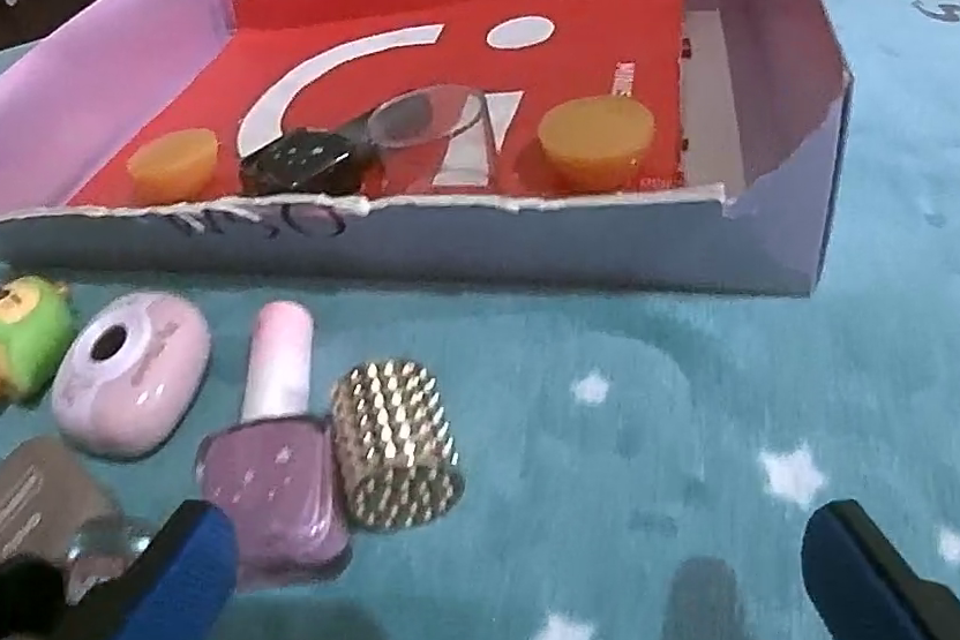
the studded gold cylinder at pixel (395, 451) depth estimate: 140 millimeters
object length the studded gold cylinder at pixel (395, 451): 37 millimeters
